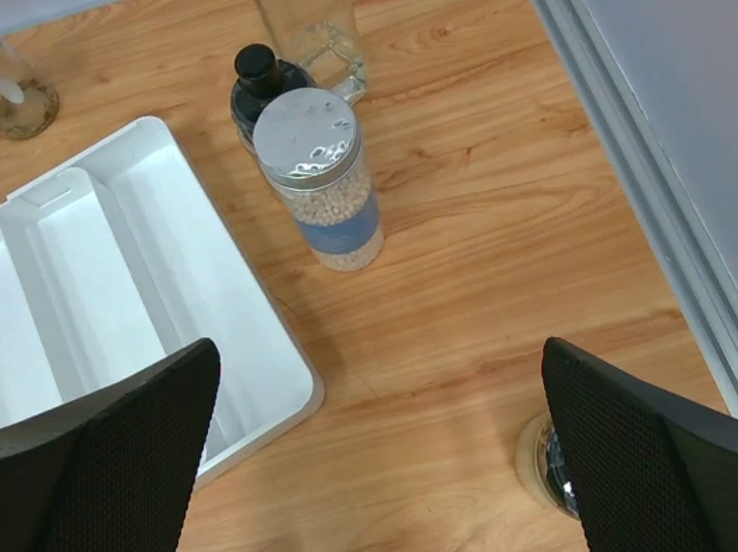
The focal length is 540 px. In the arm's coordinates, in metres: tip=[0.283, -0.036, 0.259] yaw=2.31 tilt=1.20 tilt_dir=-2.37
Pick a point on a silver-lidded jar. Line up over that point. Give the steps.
Silver-lidded jar: at (309, 135)
Where the gripper would land: (418, 423)
Offset right in the image ≈ -0.048 m
Offset up in the image ≈ 0.136 m
Image right, in the arm's axes = (cos(yaw), sin(yaw)) = (cos(2.31), sin(2.31)) = (-0.674, 0.739)
Image up, in the arm's axes = (-sin(yaw), cos(yaw)) = (-0.739, -0.674)
Move = offset right × image right + offset up × image up = -0.048 × (-0.674, 0.739) + 0.136 × (-0.739, -0.674) = (-0.068, -0.127) m
Goal = tip + move = (0.283, -0.036) + (-0.068, -0.127) = (0.215, -0.163) m
Distance to move = √((-0.068)² + (-0.127)²) = 0.144 m
Lined up already (within 0.02 m)? 0.144 ≥ 0.02, so no
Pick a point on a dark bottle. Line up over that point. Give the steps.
Dark bottle: at (268, 75)
Where the gripper would land: (418, 423)
Offset right in the image ≈ -0.077 m
Offset up in the image ≈ 0.187 m
Image right, in the arm's axes = (cos(yaw), sin(yaw)) = (cos(2.31), sin(2.31)) = (-0.674, 0.739)
Image up, in the arm's axes = (-sin(yaw), cos(yaw)) = (-0.739, -0.674)
Move = offset right × image right + offset up × image up = -0.077 × (-0.674, 0.739) + 0.187 × (-0.739, -0.674) = (-0.086, -0.183) m
Goal = tip + move = (0.283, -0.036) + (-0.086, -0.183) = (0.197, -0.219) m
Distance to move = √((-0.086)² + (-0.183)²) = 0.202 m
Lined up already (within 0.02 m)? 0.202 ≥ 0.02, so no
